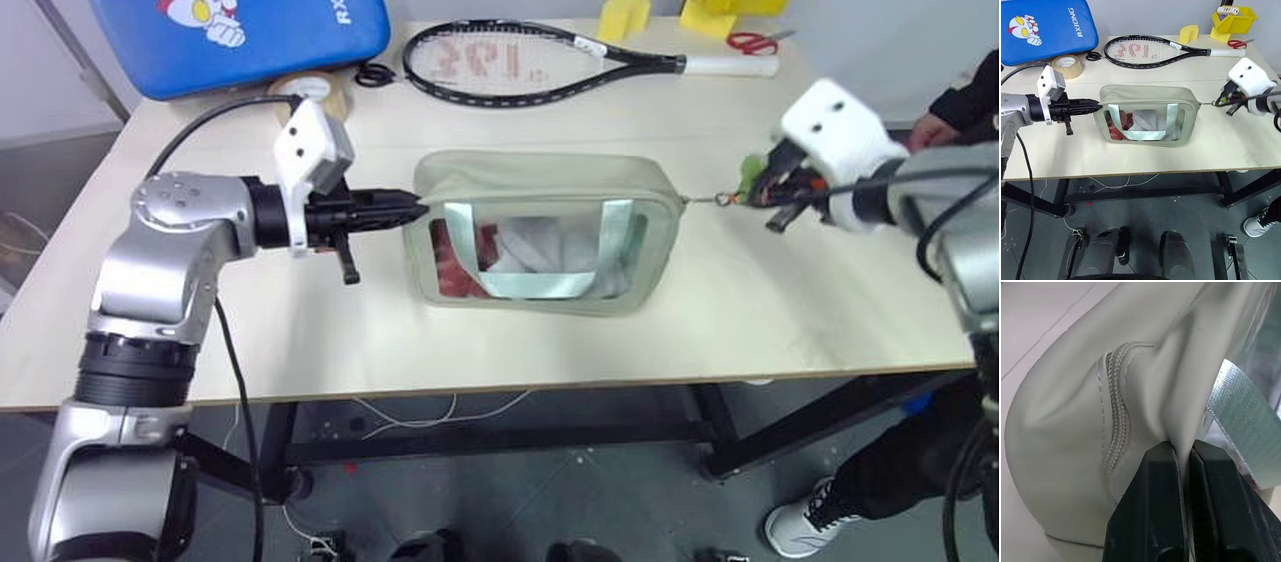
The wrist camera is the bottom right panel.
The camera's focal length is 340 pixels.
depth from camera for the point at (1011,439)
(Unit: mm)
About 121 mm
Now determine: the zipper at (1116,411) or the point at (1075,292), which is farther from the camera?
The point at (1075,292)
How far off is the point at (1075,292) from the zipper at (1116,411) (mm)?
About 442 mm
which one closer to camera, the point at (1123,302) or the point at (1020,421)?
The point at (1020,421)
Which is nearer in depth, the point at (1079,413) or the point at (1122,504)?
The point at (1122,504)
